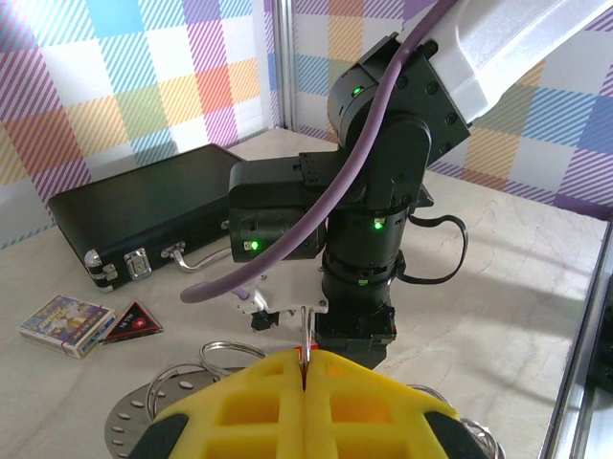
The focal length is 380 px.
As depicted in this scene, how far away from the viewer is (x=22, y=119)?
56.1cm

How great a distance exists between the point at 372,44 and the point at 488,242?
0.49 metres

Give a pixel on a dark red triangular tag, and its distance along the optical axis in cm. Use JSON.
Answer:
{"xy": [132, 322], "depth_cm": 43.4}

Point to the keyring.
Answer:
[150, 400]

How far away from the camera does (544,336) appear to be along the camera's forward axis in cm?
41.3

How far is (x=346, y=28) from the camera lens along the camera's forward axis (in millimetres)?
806

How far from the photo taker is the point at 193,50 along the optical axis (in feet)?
2.44

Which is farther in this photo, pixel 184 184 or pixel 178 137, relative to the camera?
pixel 178 137

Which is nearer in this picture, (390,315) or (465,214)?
(390,315)

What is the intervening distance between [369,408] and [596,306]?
1.667 feet

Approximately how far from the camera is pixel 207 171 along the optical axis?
0.61 meters

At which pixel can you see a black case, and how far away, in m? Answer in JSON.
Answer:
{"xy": [145, 205], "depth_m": 0.533}

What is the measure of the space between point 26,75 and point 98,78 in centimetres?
10.3

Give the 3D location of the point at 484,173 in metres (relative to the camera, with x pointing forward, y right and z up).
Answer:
(0.758, 0.371, 0.116)

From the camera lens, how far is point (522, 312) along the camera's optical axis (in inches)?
17.37

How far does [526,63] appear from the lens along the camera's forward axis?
0.20 metres

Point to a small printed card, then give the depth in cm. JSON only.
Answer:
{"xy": [66, 324], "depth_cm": 41.9}

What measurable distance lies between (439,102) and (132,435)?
360 millimetres

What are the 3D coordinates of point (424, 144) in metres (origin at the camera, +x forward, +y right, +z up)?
(0.205, 0.067, 0.047)

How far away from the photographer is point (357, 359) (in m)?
0.33
